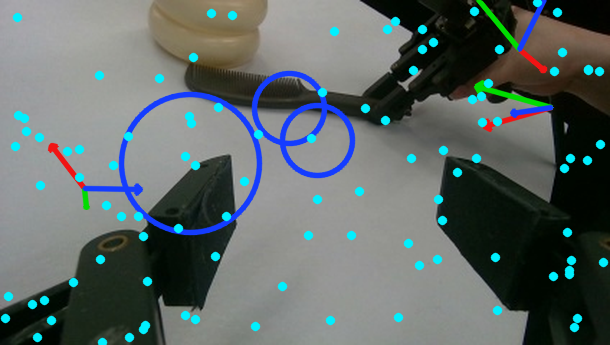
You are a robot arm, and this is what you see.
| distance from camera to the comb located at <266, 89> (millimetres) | 283 |
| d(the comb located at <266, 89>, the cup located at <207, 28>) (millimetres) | 69 |
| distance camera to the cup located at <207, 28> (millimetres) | 259 |
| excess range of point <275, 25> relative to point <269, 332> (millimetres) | 253 |
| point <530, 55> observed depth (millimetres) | 263 |
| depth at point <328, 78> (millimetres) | 352 |
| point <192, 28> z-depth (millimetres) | 261 |
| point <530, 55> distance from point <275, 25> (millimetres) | 285 |
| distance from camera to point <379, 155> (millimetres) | 281 |
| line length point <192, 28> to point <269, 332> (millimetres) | 240 |
